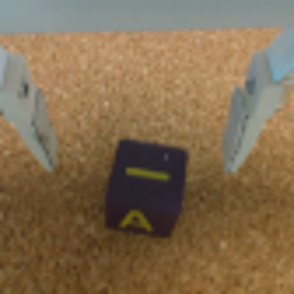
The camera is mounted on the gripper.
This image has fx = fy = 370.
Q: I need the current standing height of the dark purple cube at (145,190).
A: approximately 1.4 in
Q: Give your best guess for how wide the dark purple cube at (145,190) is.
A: approximately 1.3 in
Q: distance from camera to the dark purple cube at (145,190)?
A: approximately 6.5 in
